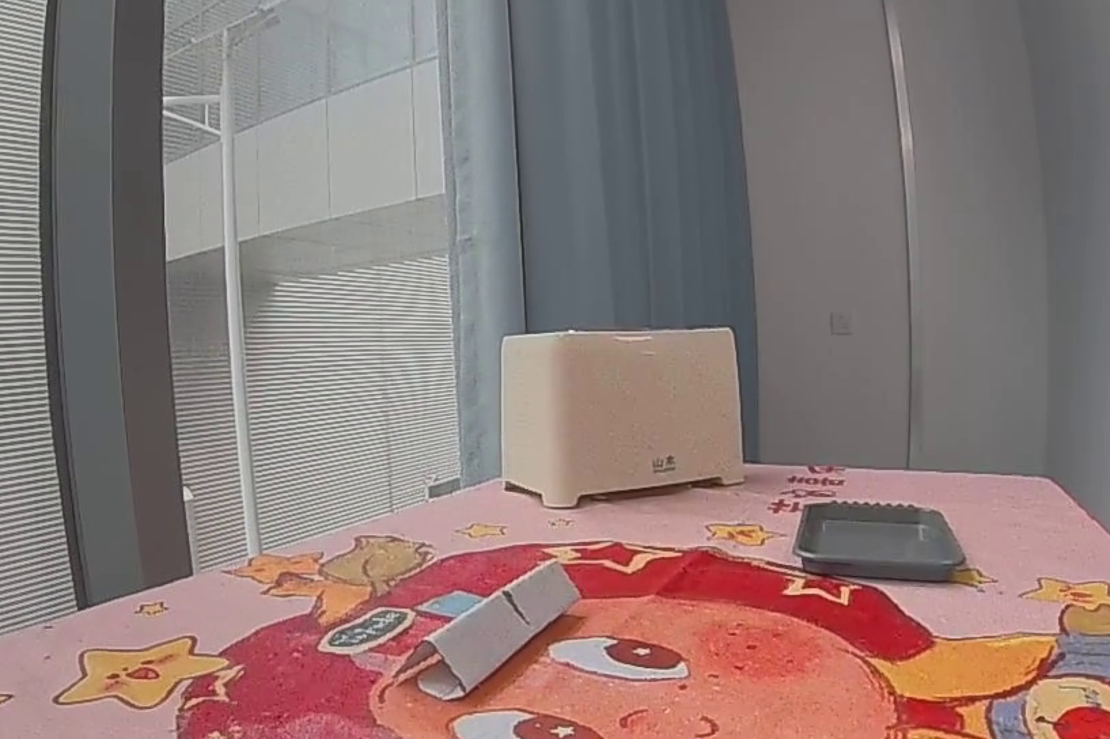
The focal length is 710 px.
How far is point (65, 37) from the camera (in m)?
0.70
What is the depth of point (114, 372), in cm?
69.6
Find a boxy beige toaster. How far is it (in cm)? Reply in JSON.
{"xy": [609, 413], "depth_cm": 64.7}
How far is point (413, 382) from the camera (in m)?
1.33
